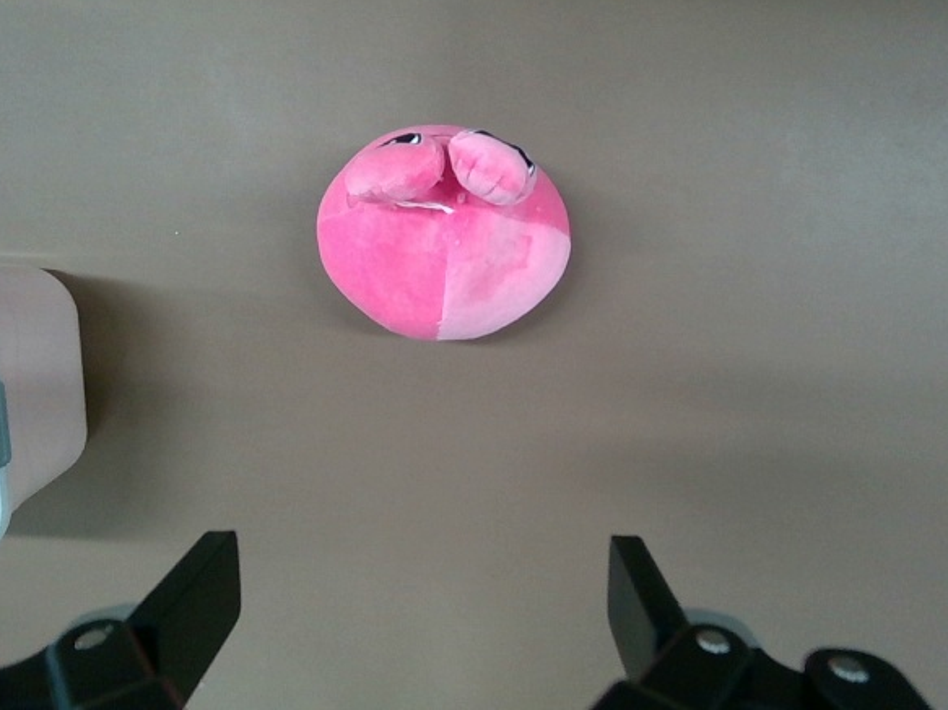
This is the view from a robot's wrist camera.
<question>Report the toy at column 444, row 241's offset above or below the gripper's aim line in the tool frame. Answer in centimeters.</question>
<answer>8.3 cm up</answer>
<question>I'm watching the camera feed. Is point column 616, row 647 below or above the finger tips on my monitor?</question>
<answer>below</answer>
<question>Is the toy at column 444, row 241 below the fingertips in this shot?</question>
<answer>no</answer>
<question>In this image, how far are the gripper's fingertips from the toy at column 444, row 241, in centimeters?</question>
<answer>26.8 cm</answer>
